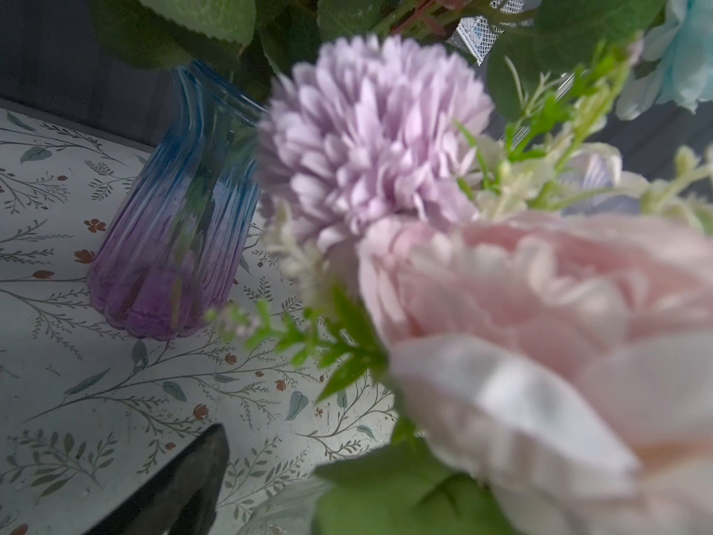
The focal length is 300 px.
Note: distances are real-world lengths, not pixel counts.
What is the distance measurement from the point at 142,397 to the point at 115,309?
0.221ft

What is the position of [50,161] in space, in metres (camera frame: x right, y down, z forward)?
(-0.313, -0.102, 0.328)

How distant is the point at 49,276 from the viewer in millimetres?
261

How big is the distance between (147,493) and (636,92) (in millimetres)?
215

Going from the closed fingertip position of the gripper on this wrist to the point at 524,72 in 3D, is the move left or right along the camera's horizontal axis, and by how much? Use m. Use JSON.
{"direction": "right", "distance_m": 0.069}

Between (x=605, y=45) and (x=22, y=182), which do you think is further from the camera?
(x=22, y=182)

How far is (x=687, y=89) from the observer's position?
110 mm

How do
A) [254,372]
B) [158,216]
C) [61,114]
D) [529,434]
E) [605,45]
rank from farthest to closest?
[61,114] > [254,372] > [158,216] > [605,45] > [529,434]

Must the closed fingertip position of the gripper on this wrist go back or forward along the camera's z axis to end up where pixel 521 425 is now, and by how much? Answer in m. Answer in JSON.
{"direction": "back", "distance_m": 0.047}

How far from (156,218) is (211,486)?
190mm

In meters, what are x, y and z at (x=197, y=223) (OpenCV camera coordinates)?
(-0.115, -0.030, 0.227)

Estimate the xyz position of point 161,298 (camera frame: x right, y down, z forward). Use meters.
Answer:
(-0.154, 0.023, 0.249)

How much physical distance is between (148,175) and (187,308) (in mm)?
103

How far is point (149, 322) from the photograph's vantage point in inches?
10.06

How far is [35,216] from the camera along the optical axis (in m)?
0.286

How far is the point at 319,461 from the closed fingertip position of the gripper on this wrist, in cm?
23.7

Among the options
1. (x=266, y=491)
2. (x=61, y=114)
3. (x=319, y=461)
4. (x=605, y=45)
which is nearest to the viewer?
(x=605, y=45)

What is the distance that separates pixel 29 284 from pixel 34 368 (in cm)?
6.8

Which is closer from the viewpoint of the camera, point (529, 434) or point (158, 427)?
point (529, 434)

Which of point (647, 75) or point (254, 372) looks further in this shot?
point (254, 372)

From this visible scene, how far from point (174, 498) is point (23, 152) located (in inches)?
15.99

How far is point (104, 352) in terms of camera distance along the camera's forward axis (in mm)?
249

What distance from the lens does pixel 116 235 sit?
23.1 cm

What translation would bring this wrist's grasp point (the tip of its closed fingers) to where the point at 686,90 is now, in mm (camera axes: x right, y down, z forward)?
(126, -117, 17)

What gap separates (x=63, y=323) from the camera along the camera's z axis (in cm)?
24.7

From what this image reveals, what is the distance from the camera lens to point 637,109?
0.419ft

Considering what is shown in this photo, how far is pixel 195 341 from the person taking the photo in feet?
0.976
